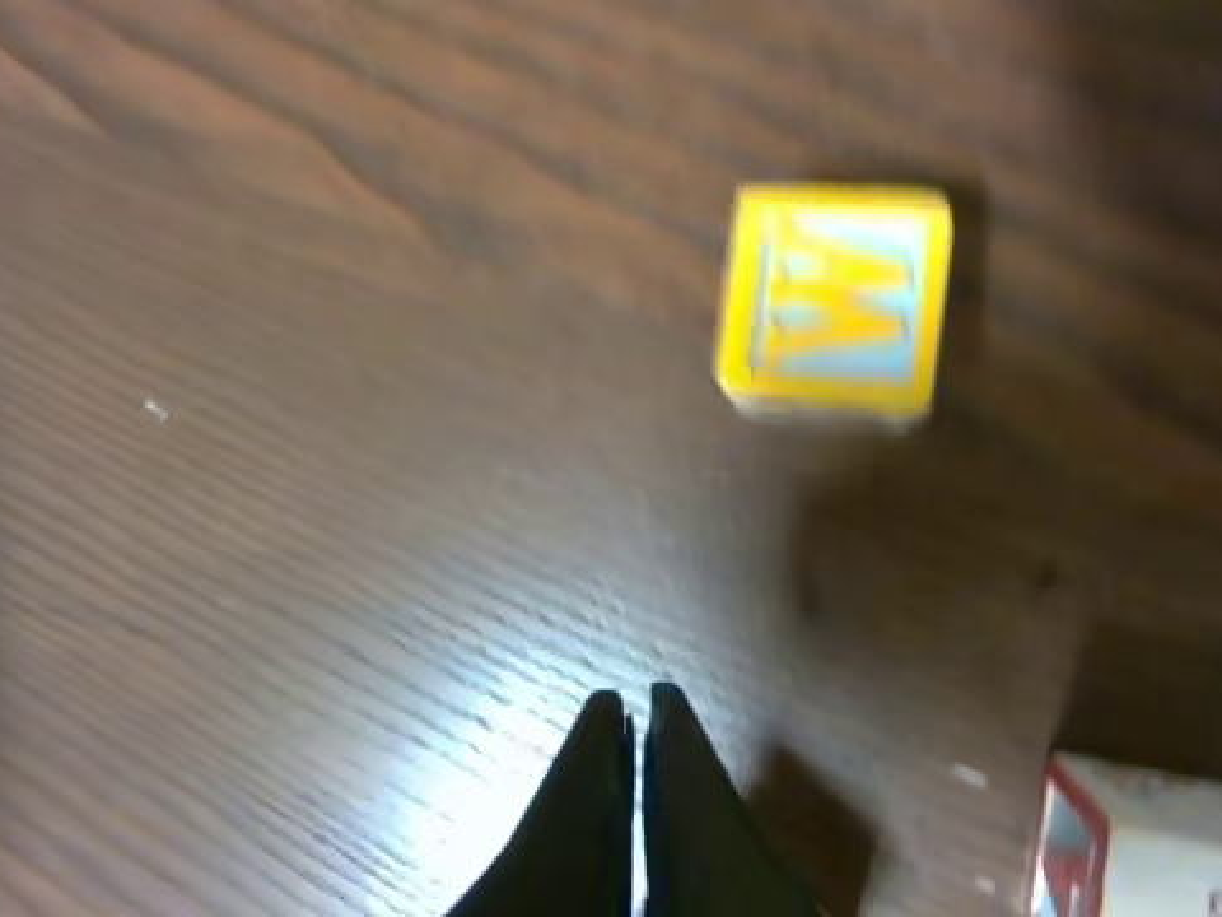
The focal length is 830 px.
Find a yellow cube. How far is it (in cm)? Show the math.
Pixel: (838, 296)
Opposite edges: (722, 290), (943, 309)
Apparent size = √((943 − 722)² + (309 − 290)²) = 222 px
True size ≈ 3.1 cm
Depth = focal length × true size ÷ apparent size = 830 × 3.1 ÷ 222 = 11.6 cm
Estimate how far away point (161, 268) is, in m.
0.178
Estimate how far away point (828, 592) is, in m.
0.144
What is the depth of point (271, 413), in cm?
17.0
